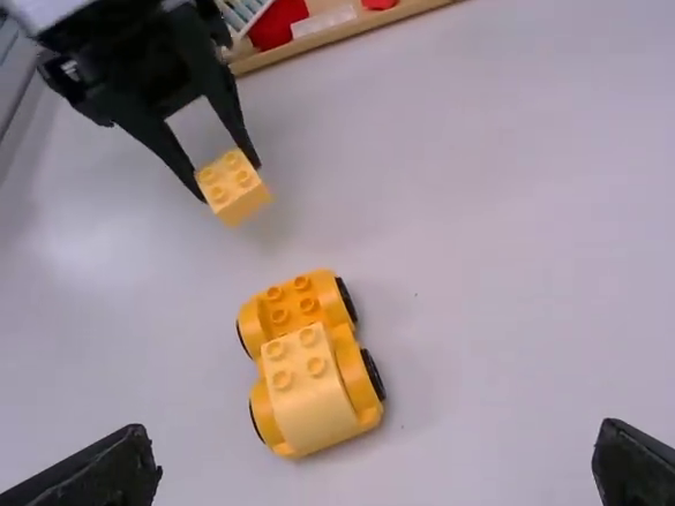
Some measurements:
[INFO] L/R of the car at (308, 367) w.r.t. gripper: left
[INFO] range to the car at (308, 367): 19.9 cm
